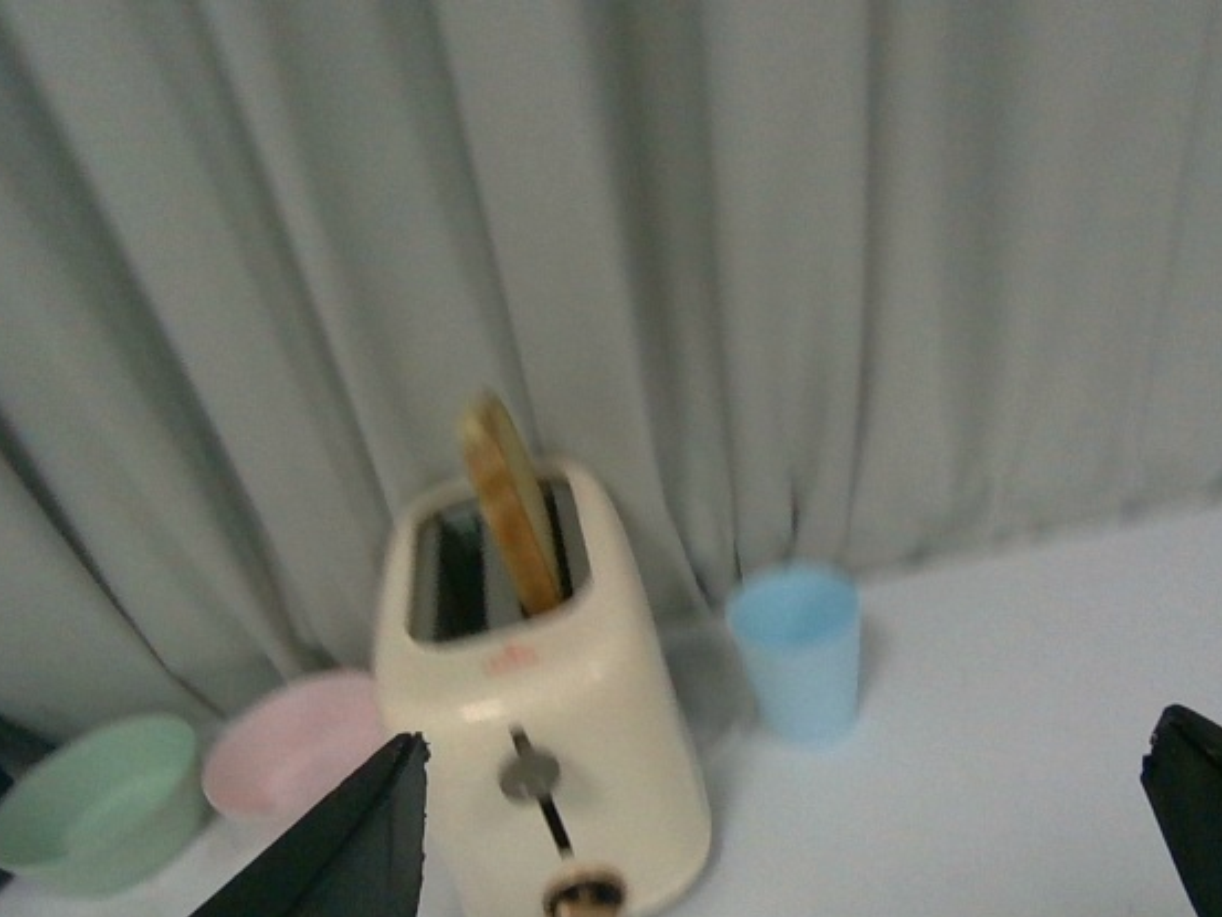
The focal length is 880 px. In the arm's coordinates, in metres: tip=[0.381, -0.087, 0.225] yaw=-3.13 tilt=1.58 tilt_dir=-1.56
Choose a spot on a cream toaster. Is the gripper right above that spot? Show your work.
Cream toaster: pixel (566, 794)
Where the gripper would land: below the image
Offset right in the image ≈ -0.095 m
Offset up in the image ≈ 0.197 m
Image right, in the arm's axes = (cos(yaw), sin(yaw)) = (cos(-3.13), sin(-3.13)) = (-1.000, -0.012)
Image up, in the arm's axes = (-sin(yaw), cos(yaw)) = (0.012, -1.000)
Move = offset right * image right + offset up * image up = -0.095 * (-1.000, -0.012) + 0.197 * (0.012, -1.000) = (0.097, -0.196) m
Target = tip + move = (0.381, -0.087) + (0.097, -0.196) = (0.478, -0.283) m
Distance to move = sqrt(0.097^2 + (-0.196)^2) = 0.219 m
Lined up (within 0.02 m)? 0.219 >= 0.02, so no
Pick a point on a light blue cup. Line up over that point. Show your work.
Light blue cup: pixel (792, 617)
Where the gripper would land: below the image
Offset right in the image ≈ 0.015 m
Offset up in the image ≈ 0.360 m
Image right, in the arm's axes = (cos(yaw), sin(yaw)) = (cos(-3.13), sin(-3.13)) = (-1.000, -0.012)
Image up, in the arm's axes = (-sin(yaw), cos(yaw)) = (0.012, -1.000)
Move = offset right * image right + offset up * image up = 0.015 * (-1.000, -0.012) + 0.360 * (0.012, -1.000) = (-0.011, -0.360) m
Target = tip + move = (0.381, -0.087) + (-0.011, -0.360) = (0.370, -0.447) m
Distance to move = sqrt((-0.011)^2 + (-0.360)^2) = 0.360 m
Lined up already (within 0.02 m)? 0.360 >= 0.02, so no
